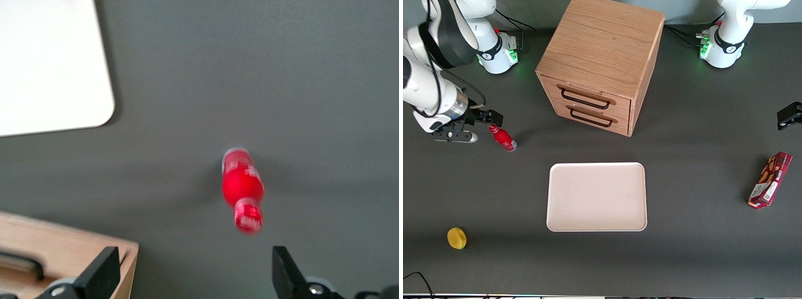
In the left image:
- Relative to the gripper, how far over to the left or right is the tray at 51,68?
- 22.5 cm left.
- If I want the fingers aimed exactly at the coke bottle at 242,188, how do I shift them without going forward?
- 4.5 cm right / 0.8 cm up.
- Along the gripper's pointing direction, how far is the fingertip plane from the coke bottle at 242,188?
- ~12.8 cm.
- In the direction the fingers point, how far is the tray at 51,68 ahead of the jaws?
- ~24.7 cm.
